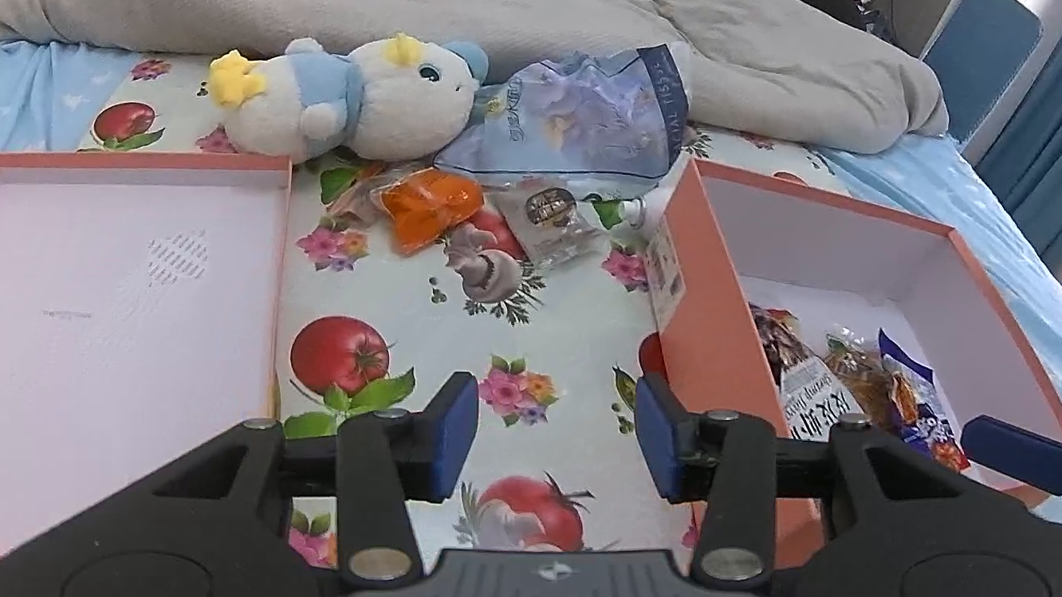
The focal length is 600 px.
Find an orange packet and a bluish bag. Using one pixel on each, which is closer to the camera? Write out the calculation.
Orange packet: pixel (432, 206), depth ≈ 46.5 cm
Bluish bag: pixel (584, 123), depth ≈ 56.3 cm
Compare the depths: 46.5 < 56.3
Closer to the camera: orange packet
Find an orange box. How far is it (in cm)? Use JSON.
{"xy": [707, 274], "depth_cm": 40.4}
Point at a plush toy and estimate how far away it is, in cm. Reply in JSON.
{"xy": [352, 103], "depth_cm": 46.7}
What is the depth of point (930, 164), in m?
0.93
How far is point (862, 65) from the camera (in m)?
0.87
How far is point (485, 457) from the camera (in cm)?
35.5
